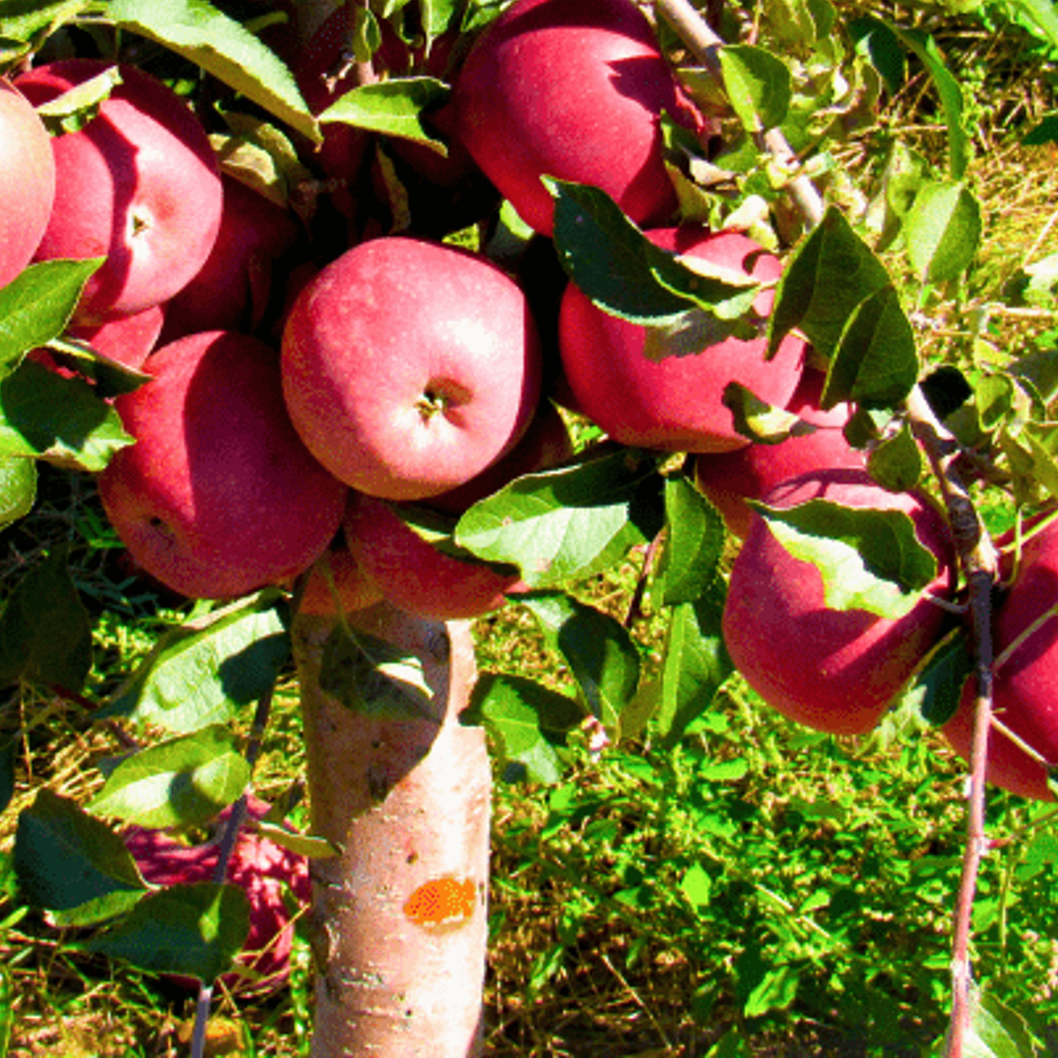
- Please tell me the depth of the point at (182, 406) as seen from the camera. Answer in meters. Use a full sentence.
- Along the camera's viewing axis, the point at (182, 406) is 0.678 m out.
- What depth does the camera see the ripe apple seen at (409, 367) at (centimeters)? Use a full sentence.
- The depth of the ripe apple seen at (409, 367) is 64.5 cm.
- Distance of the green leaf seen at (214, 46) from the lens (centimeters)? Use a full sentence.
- In camera coordinates, the green leaf seen at (214, 46) has a depth of 61.4 cm.
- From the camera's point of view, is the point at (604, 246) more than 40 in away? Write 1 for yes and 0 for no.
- 0
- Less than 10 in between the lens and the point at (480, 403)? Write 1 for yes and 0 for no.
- 0
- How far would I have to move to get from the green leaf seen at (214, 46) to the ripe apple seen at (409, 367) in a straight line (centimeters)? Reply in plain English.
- Straight-line distance, the green leaf seen at (214, 46) to the ripe apple seen at (409, 367): 11.4 cm.
